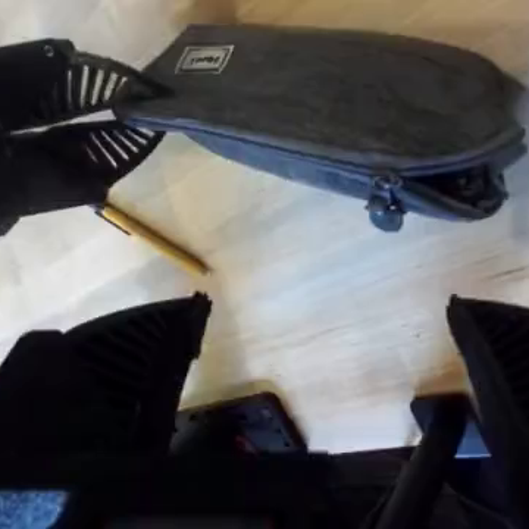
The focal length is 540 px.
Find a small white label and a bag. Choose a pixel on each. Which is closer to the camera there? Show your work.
Small white label: pixel (203, 59), depth ≈ 31.2 cm
Bag: pixel (366, 115), depth ≈ 25.6 cm
Depths: 25.6 < 31.2
Answer: bag
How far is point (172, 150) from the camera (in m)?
0.436
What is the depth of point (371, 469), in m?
0.450
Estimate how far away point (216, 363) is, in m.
0.518
